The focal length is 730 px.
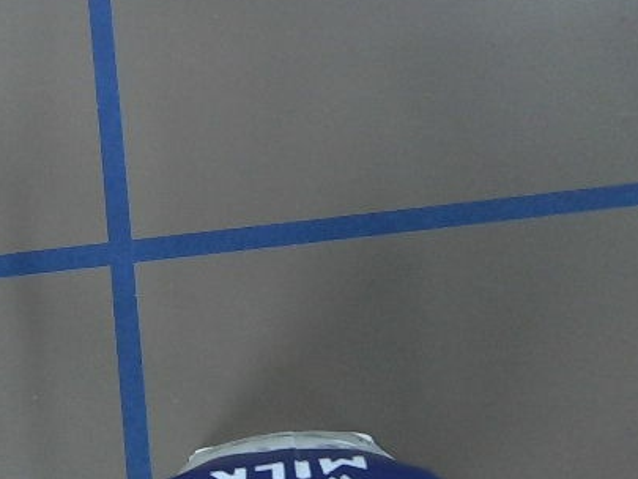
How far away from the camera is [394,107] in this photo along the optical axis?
33.0 centimetres

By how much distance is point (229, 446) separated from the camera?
0.960 feet

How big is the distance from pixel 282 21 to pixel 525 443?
0.209 meters

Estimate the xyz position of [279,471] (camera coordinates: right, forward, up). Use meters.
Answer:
(-0.013, 0.242, -0.076)

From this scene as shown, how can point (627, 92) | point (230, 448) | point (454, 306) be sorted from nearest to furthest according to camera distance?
point (230, 448) < point (454, 306) < point (627, 92)

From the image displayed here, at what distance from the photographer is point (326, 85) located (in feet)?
1.077

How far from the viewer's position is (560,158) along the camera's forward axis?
1.092ft

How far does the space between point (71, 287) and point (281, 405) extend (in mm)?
101

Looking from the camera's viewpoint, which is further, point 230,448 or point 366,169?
point 366,169

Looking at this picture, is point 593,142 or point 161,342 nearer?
point 161,342

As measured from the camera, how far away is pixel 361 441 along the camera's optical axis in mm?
295

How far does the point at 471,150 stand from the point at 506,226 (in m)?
0.036

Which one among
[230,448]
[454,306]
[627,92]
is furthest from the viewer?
[627,92]

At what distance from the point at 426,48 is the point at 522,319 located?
127 mm

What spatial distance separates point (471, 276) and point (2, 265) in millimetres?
199

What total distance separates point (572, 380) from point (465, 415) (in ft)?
0.156

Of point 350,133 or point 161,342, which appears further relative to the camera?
point 350,133

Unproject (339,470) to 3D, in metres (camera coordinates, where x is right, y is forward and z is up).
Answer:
(0.006, 0.242, -0.075)

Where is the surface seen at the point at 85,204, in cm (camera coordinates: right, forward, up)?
(-10.0, 30.8, 1.5)

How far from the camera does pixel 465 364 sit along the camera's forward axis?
1.027ft

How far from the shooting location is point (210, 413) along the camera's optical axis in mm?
299

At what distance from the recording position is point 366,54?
0.332 m

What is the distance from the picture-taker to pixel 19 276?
0.983 ft
